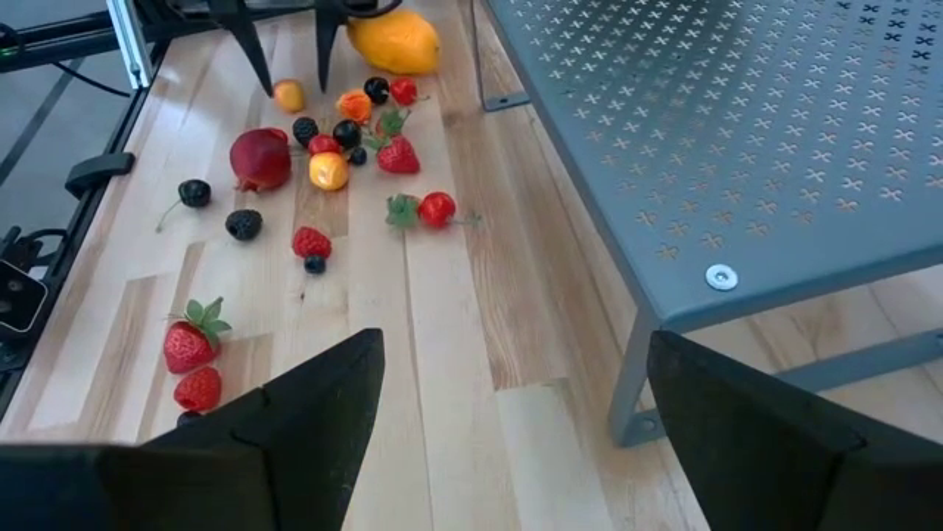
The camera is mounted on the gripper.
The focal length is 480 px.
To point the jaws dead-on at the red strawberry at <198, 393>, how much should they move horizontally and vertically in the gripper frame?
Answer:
Pointing the fingers straight at the red strawberry at <198, 393> calls for a shift of 0.175 metres left and 0.114 metres down.
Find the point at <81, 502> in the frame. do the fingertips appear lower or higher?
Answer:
In the frame, the fingertips appear higher than the point at <81, 502>.
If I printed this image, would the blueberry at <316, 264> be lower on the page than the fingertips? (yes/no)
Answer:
No.
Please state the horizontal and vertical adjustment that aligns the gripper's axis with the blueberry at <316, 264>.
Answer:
In the gripper frame, pointing the fingers straight at the blueberry at <316, 264> calls for a shift of 0.123 metres left and 0.063 metres down.
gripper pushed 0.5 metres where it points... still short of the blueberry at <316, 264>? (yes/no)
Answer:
No.
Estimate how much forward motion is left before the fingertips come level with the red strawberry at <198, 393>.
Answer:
In the gripper's forward direction, the gap from the tips to the red strawberry at <198, 393> measures 0.144 metres.
